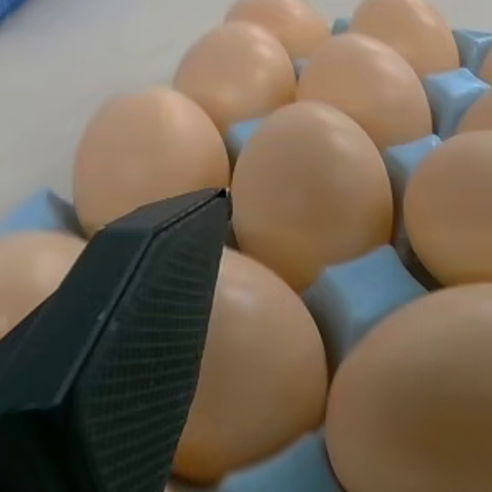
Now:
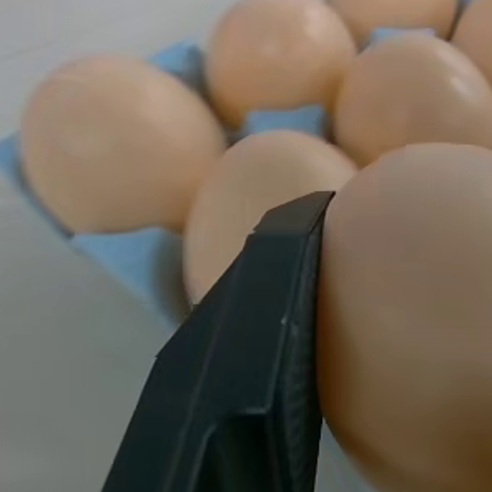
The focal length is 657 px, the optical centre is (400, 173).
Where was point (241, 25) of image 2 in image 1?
out of view
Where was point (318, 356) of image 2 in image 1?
on the gripper
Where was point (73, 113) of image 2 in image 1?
out of view
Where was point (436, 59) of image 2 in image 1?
hidden
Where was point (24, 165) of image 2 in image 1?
out of view
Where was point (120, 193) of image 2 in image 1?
out of view
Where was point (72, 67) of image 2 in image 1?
out of view
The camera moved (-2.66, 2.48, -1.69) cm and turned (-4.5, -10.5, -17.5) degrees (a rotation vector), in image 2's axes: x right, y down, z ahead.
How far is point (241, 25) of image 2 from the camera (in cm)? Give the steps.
In image 1: out of view, so can't triangulate
Depth ≈ 15.9 cm
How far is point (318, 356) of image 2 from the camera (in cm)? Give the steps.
In image 1: it moves with the camera, so can't triangulate
Depth ≈ 7.9 cm
